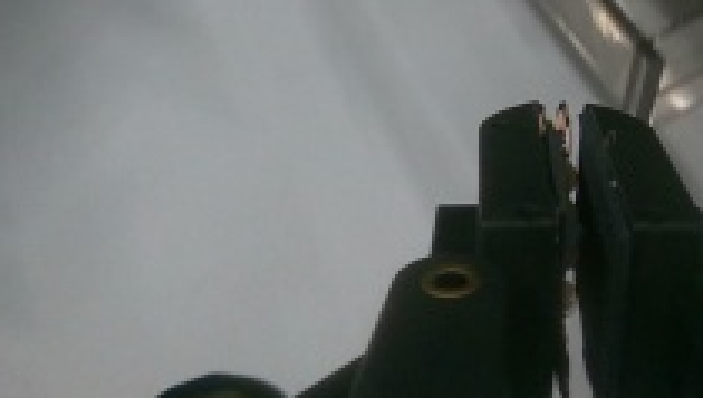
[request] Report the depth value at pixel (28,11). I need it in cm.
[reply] 29.3
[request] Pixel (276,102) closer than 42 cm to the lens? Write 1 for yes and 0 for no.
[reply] 1
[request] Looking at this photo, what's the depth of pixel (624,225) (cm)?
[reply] 7.1
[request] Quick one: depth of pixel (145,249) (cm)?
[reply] 24.3
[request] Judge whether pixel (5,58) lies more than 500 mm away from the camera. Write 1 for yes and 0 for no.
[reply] 0
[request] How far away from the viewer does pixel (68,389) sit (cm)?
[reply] 22.9
